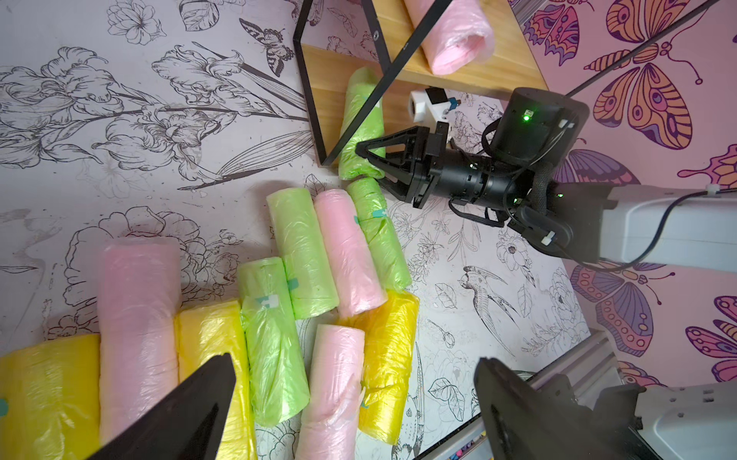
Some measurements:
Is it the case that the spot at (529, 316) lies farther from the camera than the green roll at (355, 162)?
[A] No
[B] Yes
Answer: [B]
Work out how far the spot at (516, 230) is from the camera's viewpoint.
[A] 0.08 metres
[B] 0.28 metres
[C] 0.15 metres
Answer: [B]
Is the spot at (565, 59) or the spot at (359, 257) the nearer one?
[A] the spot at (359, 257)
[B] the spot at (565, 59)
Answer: [A]
